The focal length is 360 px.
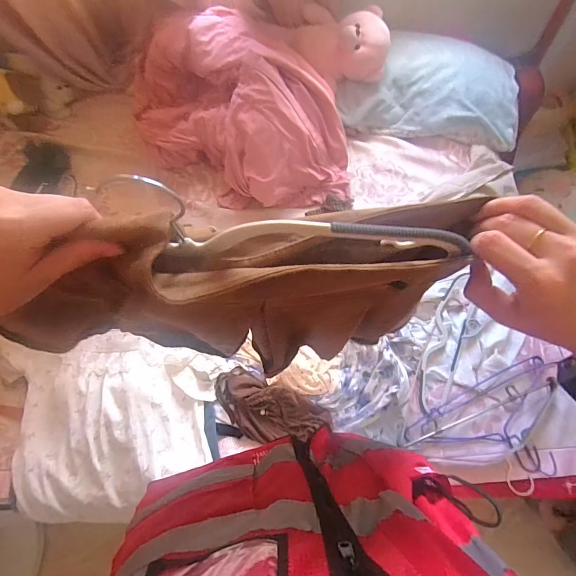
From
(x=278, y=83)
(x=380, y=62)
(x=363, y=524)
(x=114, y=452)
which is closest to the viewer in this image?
(x=363, y=524)

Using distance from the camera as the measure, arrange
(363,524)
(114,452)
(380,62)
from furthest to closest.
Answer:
(380,62) > (114,452) > (363,524)

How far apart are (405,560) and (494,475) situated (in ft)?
2.46

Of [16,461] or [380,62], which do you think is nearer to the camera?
[16,461]

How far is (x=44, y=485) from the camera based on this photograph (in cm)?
84.1

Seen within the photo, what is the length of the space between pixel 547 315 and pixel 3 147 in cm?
167.7

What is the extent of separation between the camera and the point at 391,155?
1.20m

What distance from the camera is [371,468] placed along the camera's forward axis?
42.9 cm

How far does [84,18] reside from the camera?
1.09 metres

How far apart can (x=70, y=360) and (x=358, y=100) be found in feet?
3.72

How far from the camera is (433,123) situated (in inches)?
45.76

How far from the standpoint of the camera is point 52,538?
1216 mm

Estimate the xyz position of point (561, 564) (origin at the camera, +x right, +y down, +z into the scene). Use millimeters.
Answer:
(810, 817, 1110)

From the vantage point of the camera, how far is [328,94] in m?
1.05

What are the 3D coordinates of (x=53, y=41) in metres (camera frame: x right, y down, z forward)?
(-0.737, -0.776, 1.092)

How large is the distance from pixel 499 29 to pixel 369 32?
1.634 feet

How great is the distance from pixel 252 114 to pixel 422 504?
946 millimetres

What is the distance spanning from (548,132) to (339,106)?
1.05m

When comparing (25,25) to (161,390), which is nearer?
(161,390)

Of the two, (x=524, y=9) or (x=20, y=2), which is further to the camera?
(x=524, y=9)

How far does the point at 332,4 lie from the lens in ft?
3.79

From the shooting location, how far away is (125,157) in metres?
1.16

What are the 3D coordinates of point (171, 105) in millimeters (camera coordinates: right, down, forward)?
(-381, -597, 1148)
